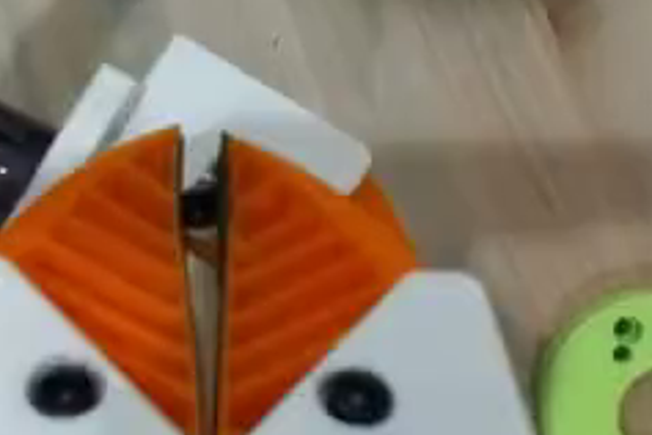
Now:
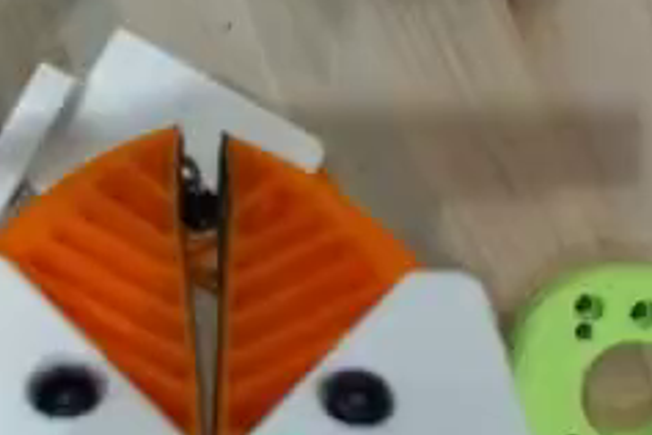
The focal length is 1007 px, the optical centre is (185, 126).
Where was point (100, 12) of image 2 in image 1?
[151, 27]
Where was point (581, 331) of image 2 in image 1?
[619, 354]
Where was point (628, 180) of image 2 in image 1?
out of view
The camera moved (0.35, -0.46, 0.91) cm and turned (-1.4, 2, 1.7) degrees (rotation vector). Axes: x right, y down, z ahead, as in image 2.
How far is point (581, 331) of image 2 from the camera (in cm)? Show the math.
Match in image 1: (619, 354)
Lens distortion: small
Without the rotation = (619, 354) rotated by (1.4, -2, -1.7) degrees = (582, 313)
Shift in y = 313 - 331 = -18 px
Pixels from centre = 313 - 126 = 187 px
Depth = (focal length * move down - pixels from centre * move ahead) / shift = (1007 * (-0.46) - 187 * 0.91) / (-18) = (-463.22 - 170.17) / (-18) = -633.39 / (-18) = 35.2 cm
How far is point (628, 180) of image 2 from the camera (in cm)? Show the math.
Match in image 1: out of view, so can't triangulate
Estimated depth ~ 36.7 cm
